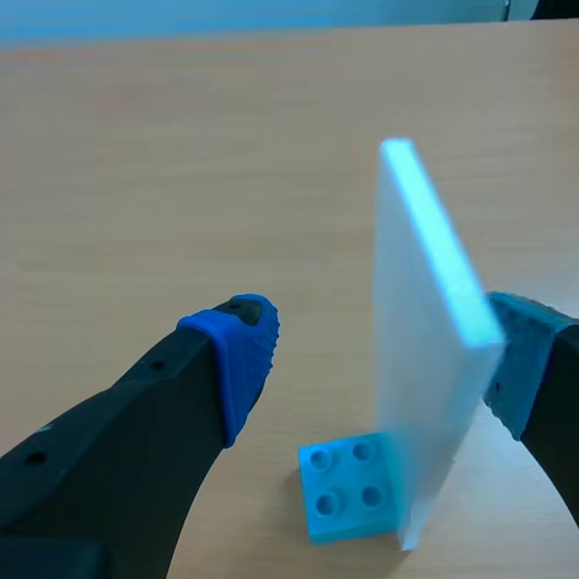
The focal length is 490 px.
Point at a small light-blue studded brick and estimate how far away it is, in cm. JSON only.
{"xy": [344, 487], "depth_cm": 17.0}
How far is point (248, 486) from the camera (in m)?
0.192
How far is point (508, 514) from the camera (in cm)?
18.3
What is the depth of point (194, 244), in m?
0.274
